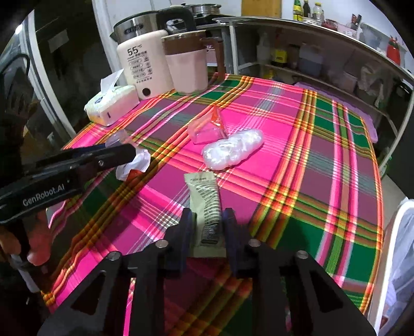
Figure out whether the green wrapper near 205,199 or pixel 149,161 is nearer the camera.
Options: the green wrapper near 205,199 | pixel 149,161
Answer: the green wrapper near 205,199
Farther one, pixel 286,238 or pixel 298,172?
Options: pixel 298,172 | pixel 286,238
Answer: pixel 298,172
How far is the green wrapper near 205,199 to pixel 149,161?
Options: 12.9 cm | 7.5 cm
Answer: 7.5 cm
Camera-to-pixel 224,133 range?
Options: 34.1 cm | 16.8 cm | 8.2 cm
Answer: 16.8 cm
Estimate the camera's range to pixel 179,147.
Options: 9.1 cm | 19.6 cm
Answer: 19.6 cm
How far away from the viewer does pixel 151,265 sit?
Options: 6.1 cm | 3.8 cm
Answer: 6.1 cm
